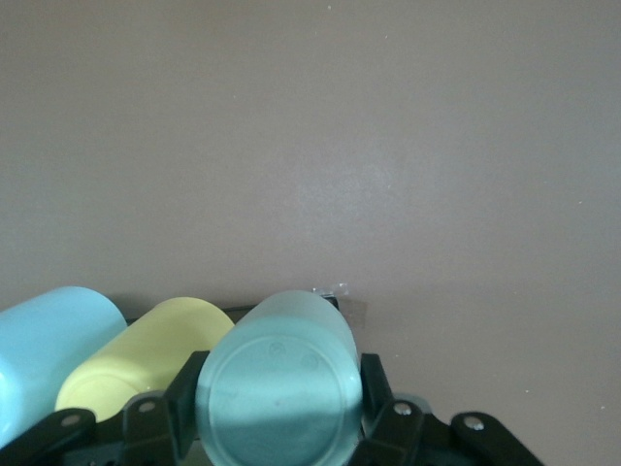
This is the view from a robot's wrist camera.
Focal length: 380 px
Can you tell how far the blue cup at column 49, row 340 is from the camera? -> Around 19.4cm.
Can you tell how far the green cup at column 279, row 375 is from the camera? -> Around 12.3cm.
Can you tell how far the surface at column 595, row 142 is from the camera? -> Around 34.0cm.
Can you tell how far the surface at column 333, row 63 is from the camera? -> Around 33.7cm.
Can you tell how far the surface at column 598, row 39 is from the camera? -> Around 34.2cm.
